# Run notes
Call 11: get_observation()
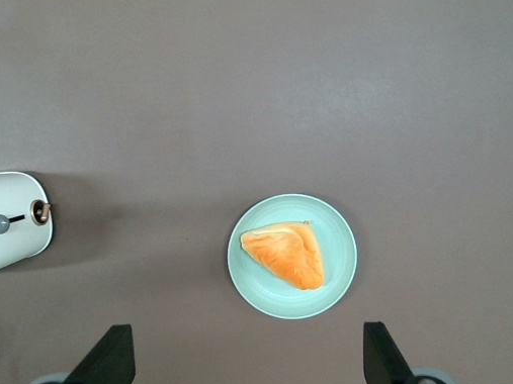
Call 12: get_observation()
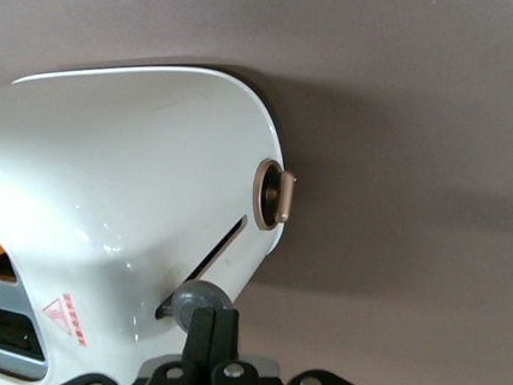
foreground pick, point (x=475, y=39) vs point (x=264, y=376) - point (x=264, y=376)
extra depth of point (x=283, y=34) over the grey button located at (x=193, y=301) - 10 cm
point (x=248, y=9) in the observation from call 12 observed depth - 26 cm
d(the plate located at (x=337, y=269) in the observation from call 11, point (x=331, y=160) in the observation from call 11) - 17 cm
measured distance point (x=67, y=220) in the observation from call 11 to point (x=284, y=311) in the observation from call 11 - 38 cm
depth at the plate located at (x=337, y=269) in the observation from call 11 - 61 cm
